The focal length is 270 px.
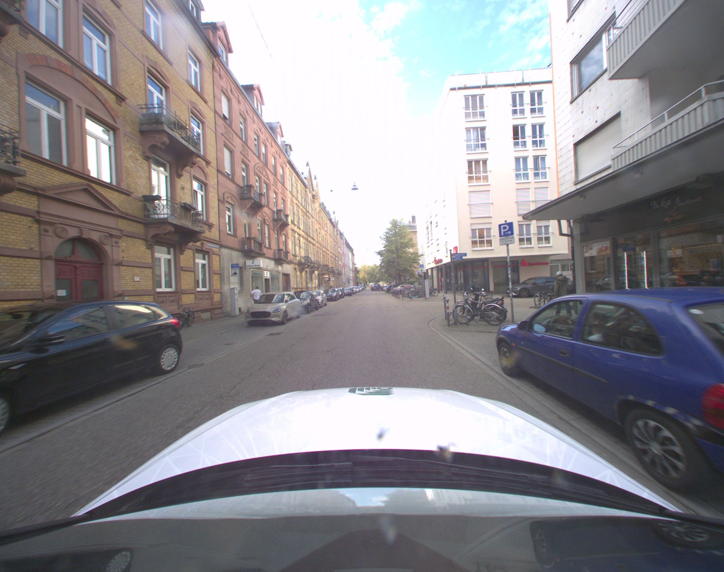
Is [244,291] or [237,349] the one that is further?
[244,291]

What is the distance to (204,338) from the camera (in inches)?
385

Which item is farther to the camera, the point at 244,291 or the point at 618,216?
the point at 244,291

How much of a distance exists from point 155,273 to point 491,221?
2323 centimetres

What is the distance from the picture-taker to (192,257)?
13.4m

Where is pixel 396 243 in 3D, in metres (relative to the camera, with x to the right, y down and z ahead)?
(4.86, -6.54, 44.17)

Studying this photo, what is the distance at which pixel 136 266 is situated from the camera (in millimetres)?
10104

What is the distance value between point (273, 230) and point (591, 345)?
81.3 feet

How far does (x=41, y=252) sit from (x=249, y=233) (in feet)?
42.5

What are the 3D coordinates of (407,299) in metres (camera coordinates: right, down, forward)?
(3.81, 1.42, 25.21)

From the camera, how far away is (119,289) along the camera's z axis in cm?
943

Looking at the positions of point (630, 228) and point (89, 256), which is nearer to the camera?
point (630, 228)

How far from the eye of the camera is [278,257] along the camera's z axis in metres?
25.9

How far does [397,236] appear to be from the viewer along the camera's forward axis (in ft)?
150

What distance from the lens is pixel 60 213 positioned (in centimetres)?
780

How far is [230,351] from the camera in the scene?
737 cm

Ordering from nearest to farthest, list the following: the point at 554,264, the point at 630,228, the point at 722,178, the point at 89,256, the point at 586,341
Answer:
the point at 586,341 < the point at 722,178 < the point at 630,228 < the point at 89,256 < the point at 554,264

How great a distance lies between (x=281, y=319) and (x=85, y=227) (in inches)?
275

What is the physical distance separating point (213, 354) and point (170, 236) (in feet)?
25.4

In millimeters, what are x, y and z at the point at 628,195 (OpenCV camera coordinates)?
(7090, -2370, 7339)

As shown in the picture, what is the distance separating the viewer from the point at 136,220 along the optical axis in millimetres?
10155

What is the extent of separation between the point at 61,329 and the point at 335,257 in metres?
59.6

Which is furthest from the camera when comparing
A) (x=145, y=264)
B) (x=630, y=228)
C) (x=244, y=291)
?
(x=244, y=291)
